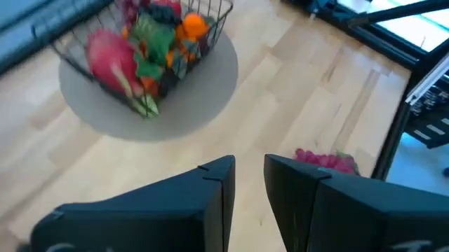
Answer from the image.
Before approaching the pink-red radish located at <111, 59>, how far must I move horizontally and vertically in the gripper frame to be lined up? Shift 0.211 metres left and 0.033 metres up.
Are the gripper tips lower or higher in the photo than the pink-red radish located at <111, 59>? In the photo, the gripper tips appear lower than the pink-red radish located at <111, 59>.
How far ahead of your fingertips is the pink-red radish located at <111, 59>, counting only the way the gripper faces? Approximately 0.312 metres.
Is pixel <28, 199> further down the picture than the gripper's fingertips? Yes.
